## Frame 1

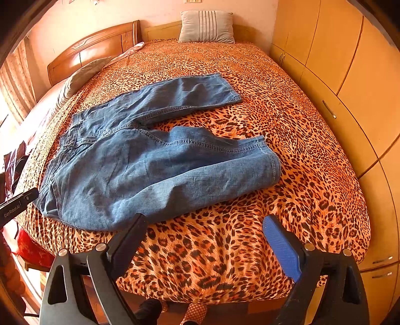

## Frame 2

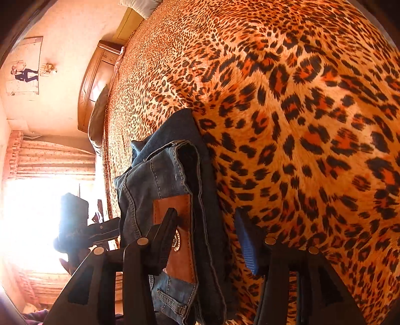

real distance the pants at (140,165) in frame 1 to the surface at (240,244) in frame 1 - 225 mm.
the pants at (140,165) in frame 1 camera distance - 274 mm.
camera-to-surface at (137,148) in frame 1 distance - 296 mm.
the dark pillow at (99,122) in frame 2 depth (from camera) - 733 mm.
